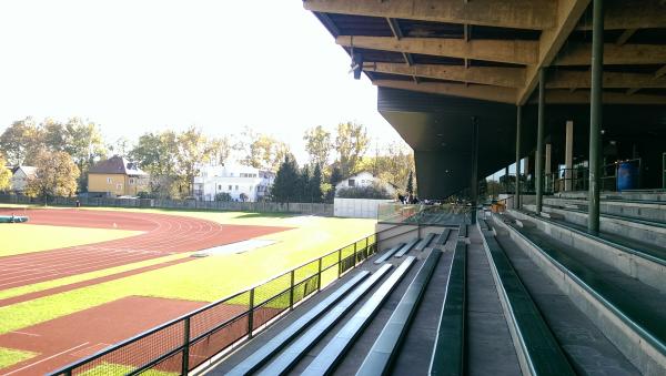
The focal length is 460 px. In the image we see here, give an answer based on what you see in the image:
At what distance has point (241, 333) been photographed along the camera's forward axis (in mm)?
8141

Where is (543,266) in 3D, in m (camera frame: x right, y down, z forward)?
(2.94, 1.10, 6.49)

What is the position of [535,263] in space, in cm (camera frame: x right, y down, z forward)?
(313, 117, 718)

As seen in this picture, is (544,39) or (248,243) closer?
(544,39)

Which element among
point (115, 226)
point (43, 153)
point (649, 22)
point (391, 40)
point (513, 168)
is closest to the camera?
point (649, 22)

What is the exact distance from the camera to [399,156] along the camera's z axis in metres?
79.7

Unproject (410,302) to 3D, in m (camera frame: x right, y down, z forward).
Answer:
(1.21, 1.80, 7.30)

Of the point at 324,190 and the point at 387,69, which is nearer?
the point at 387,69

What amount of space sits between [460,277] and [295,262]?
1703 centimetres

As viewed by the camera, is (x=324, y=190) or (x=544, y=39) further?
(x=324, y=190)

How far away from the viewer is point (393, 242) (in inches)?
807

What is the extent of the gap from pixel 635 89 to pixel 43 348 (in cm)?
1887

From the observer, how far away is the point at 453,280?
288 inches

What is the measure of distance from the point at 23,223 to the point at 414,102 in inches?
1633

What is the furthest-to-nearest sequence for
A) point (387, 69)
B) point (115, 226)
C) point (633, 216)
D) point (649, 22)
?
point (115, 226), point (387, 69), point (649, 22), point (633, 216)

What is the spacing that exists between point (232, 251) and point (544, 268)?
23921mm

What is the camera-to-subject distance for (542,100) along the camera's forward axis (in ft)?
38.0

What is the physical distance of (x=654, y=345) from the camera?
8.20 feet

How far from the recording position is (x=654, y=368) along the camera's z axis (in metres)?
2.76

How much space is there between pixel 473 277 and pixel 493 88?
11.0 m

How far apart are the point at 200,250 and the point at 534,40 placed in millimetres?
23342

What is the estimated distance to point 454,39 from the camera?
42.0 feet

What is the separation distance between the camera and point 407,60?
14.9 m
